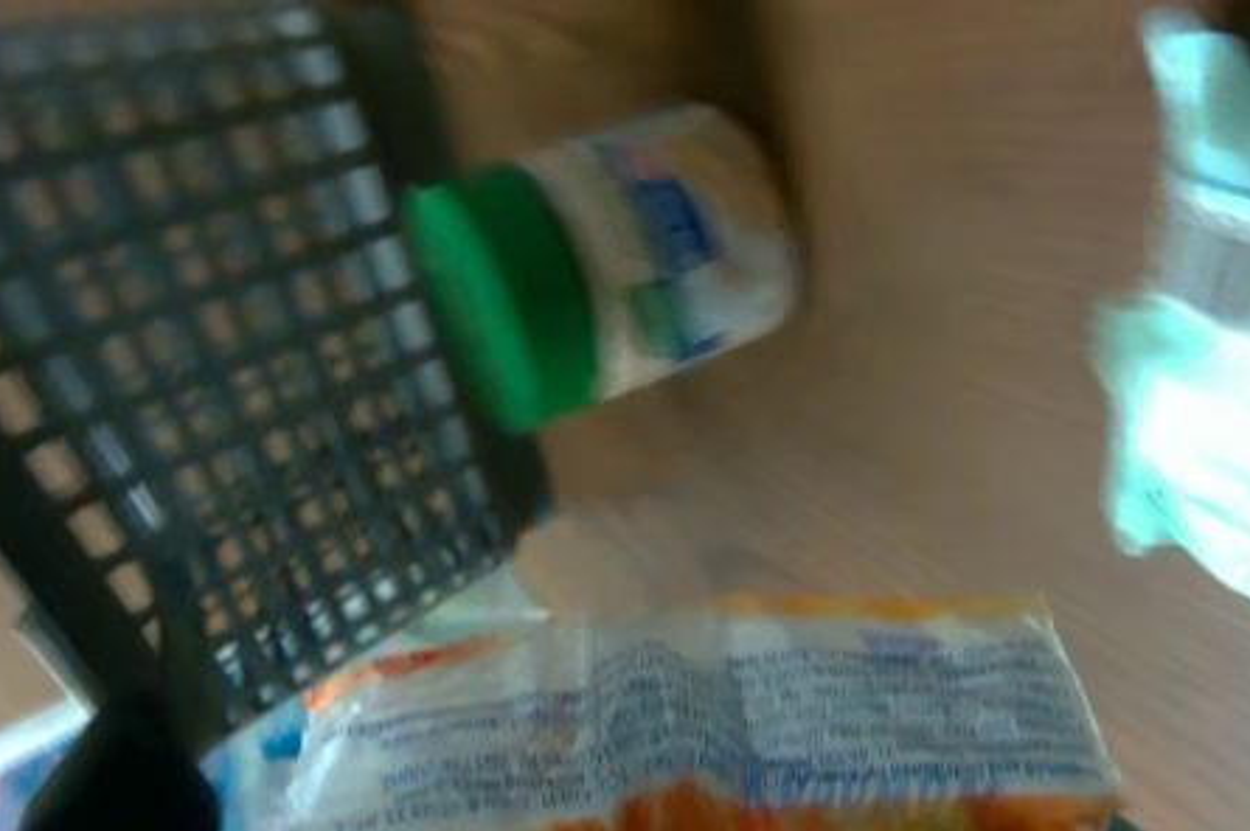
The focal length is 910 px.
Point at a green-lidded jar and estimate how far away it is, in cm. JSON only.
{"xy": [602, 251], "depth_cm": 21.6}
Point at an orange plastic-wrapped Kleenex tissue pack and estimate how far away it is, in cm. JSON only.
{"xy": [754, 801], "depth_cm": 6.6}
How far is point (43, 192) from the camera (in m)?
0.386
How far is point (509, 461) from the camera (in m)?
0.569
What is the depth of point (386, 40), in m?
0.441
